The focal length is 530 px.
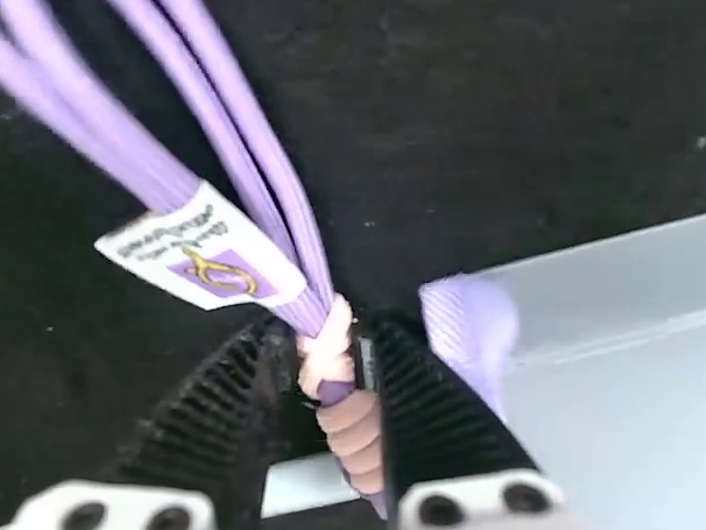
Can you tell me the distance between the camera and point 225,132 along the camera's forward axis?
96 mm

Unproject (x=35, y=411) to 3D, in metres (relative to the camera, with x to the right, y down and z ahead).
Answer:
(-0.086, 0.040, 0.141)

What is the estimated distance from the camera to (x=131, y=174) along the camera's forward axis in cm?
8.6

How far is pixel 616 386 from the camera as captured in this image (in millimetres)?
141

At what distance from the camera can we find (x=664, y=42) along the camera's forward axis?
0.330 ft

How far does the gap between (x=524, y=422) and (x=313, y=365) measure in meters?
0.063

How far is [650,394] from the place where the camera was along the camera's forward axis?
0.468ft

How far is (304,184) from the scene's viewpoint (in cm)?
11.3

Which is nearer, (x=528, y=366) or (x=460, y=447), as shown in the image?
(x=460, y=447)

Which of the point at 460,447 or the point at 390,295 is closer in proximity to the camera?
the point at 460,447

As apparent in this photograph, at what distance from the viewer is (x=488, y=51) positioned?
0.101 metres

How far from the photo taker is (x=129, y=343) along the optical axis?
132 mm

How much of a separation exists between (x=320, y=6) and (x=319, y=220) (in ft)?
0.140

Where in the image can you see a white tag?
(199, 246)

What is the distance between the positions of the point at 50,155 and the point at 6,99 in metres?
0.013

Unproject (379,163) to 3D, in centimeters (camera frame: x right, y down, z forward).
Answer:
(0.5, -2.1, 11.1)
